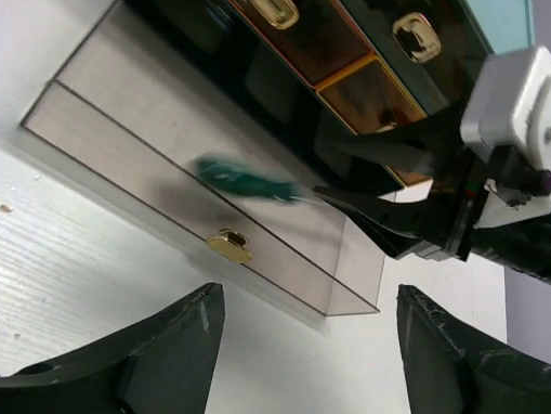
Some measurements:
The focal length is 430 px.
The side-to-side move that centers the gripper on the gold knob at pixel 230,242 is 70mm left.
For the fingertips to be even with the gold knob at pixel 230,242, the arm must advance 134mm.
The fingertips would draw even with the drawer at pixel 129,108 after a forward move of 220mm.
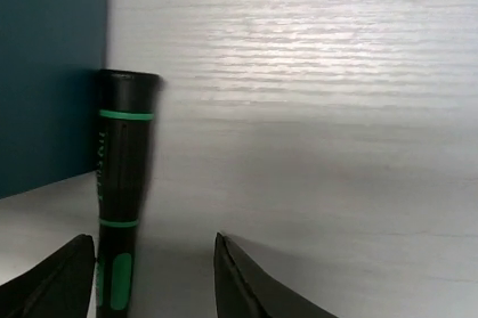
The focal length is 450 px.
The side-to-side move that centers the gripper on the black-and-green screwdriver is 7mm left.
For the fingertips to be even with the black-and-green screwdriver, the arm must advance 26mm.
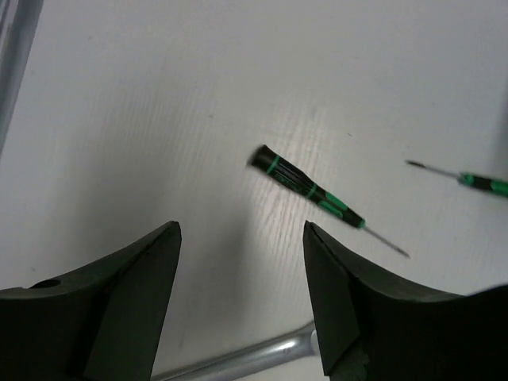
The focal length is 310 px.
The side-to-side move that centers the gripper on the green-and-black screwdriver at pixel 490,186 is 197mm right.
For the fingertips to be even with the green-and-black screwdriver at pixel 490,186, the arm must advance 83mm.
